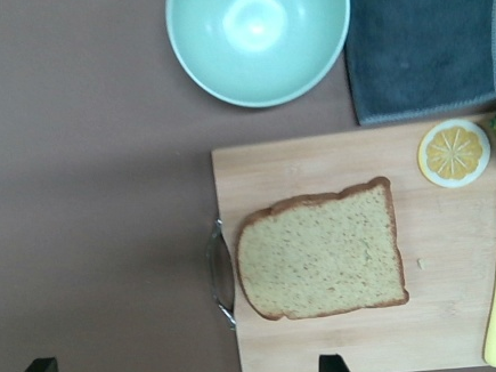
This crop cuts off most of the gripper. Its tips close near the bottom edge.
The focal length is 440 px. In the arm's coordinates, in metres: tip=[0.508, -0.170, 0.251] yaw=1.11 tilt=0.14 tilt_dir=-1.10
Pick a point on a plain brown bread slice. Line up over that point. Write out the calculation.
Plain brown bread slice: pixel (322, 250)
Spot straight below the gripper: (227, 205)
Error right in the image ≈ 0.084 m
Error up in the image ≈ -0.036 m
Image right, in the arm's axes = (cos(yaw), sin(yaw)) = (cos(1.11), sin(1.11)) = (0.445, 0.896)
Image up, in the arm's axes = (-sin(yaw), cos(yaw)) = (-0.896, 0.445)
Move = error right × image right + error up × image up = 0.084 × (0.445, 0.896) + (-0.036) × (-0.896, 0.445) = (0.070, 0.059) m
Target = tip + move = (0.508, -0.170) + (0.070, 0.059) = (0.578, -0.111) m
Length of the move = √(0.070² + 0.059²) = 0.092 m
Lined up to begin with (within 0.02 m)? 0.092 ≥ 0.02, so no
